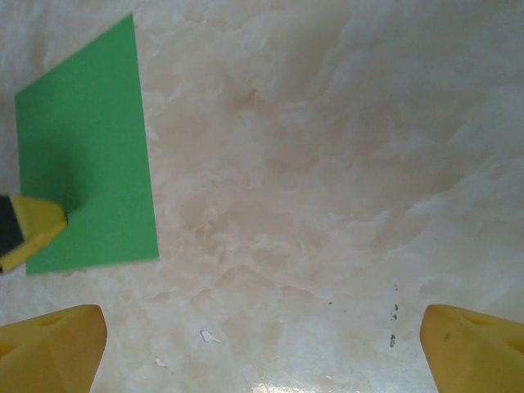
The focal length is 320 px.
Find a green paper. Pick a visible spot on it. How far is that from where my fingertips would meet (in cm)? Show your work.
Where the fingertips would meet: at (264, 321), depth ≈ 9.3 cm
Green paper: at (83, 146), depth ≈ 28.2 cm
Forward = object depth - fingertip depth = 28.2 - 9.3 = 18.9 cm
Right of the fingertips ≈ -15.8 cm
Down from the fingertips ≈ -8.2 cm
Total distance = √(forward² + right² + down²) = √(18.9² + (-15.8)² + (-8.2)²) = 26.0 cm
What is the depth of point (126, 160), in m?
0.253
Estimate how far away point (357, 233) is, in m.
0.163
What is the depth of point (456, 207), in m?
0.141
